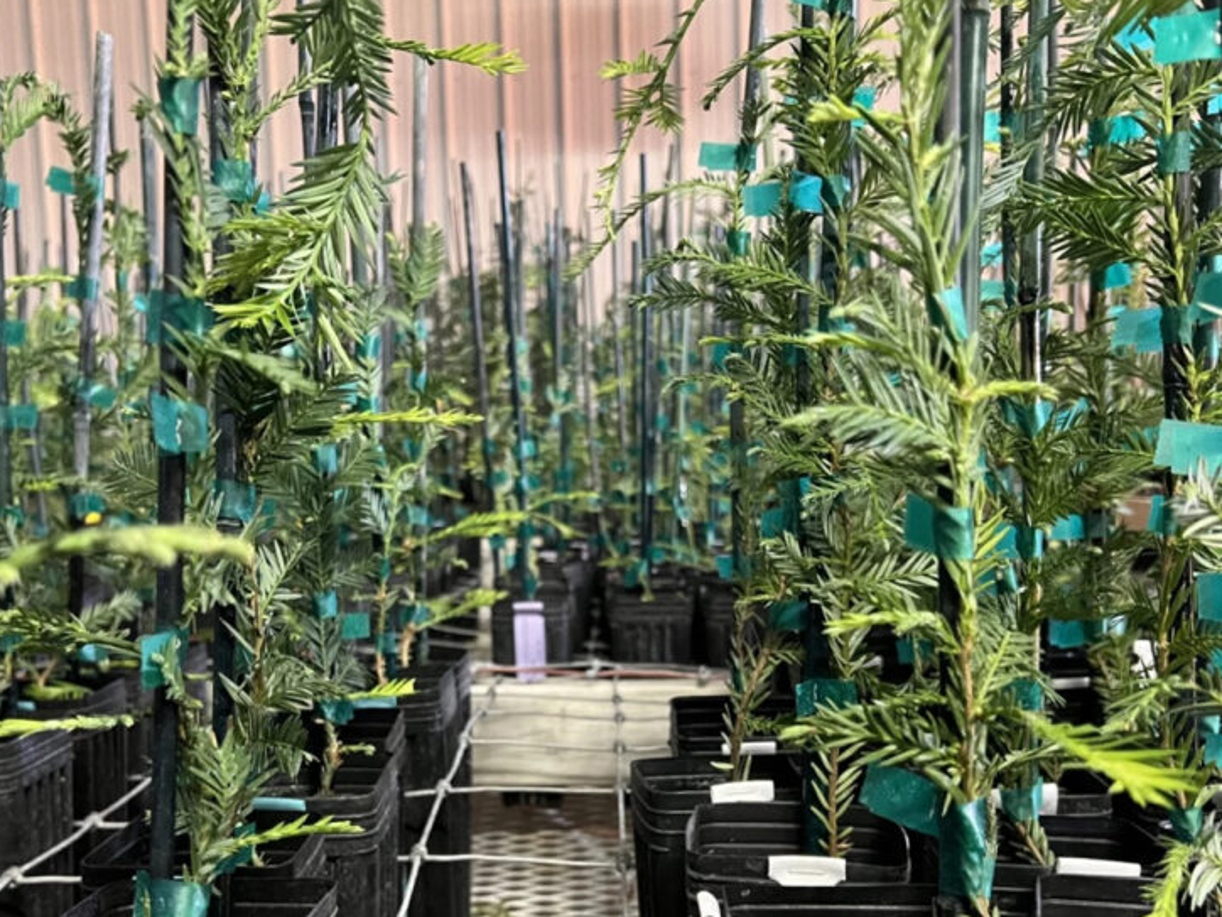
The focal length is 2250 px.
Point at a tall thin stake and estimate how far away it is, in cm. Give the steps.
Position in the image: (91, 296)
Endpoints: (76, 612), (102, 31)
Span in the image = √((102 − 76)² + (612 − 31)²) = 582 px
Actual span ≈ 45.7 cm
Depth = focal length × actual span ÷ span in the image = 2250 × 45.7 ÷ 582 = 176.7 cm
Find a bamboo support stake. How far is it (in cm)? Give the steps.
Position in the image: (513, 365)
Endpoints: (502, 130), (527, 600)
Span in the image = √((527 − 502)² + (600 − 130)²) = 471 px
Actual span ≈ 48.4 cm
Depth = focal length × actual span ÷ span in the image = 2250 × 48.4 ÷ 471 = 231.2 cm
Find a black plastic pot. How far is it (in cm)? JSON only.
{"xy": [446, 835], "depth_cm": 172.0}
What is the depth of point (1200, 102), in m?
1.15
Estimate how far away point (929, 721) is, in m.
1.02
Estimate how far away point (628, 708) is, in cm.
209.0
